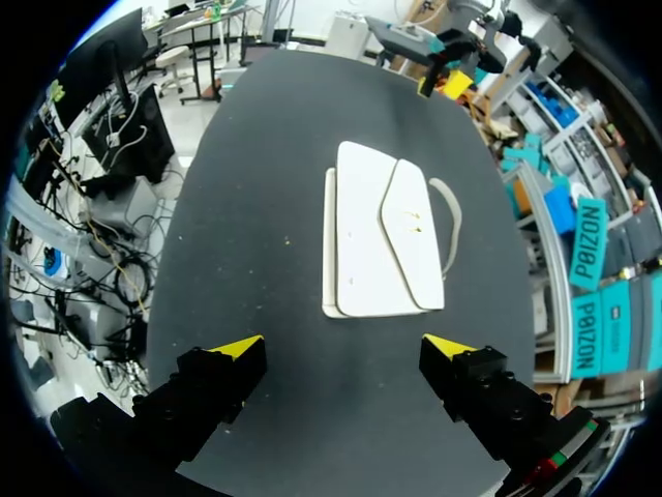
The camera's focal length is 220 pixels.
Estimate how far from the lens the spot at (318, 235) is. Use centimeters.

26.1 centimeters

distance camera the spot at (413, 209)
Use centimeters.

25.0 centimeters

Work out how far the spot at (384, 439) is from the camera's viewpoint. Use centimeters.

20.4 centimeters

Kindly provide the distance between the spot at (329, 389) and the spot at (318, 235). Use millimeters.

180 millimeters

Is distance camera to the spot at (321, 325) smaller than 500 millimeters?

yes

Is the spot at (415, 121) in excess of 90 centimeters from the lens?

no

